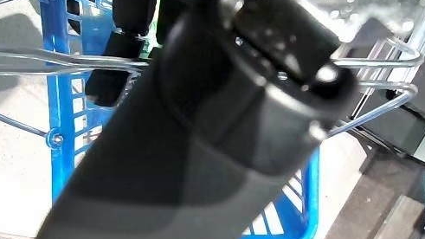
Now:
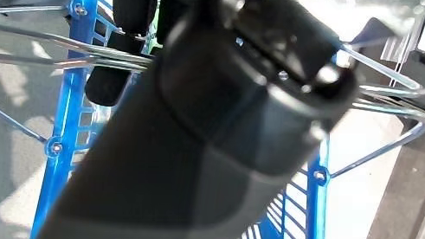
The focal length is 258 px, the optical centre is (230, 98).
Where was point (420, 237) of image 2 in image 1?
out of view
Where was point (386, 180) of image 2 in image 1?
[341, 205]
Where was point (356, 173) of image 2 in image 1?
hidden
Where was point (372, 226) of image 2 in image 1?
out of view
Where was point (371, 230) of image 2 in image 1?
out of view
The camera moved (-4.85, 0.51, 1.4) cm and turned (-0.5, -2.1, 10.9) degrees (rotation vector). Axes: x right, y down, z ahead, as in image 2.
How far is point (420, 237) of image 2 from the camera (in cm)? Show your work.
In image 1: out of view, so can't triangulate
Depth ~ 79.1 cm
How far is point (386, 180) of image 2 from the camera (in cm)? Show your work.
In image 1: (341, 205)
Lens distortion: small
Corrected for the turn = (341, 205) rotated by (0.5, 2.1, -10.9) degrees = (370, 180)
Disparity in x = 370 - 386 = -16 px
Pixels from centre = 370 - 230 = 140 px
Depth = (focal length * move right - pixels from centre * move ahead) / disparity = (258 * (-4.85) - 140 * 1.4) / (-16) = (-1251.3 - 196) / (-16) = -1447.3 / (-16) = 90.5 cm
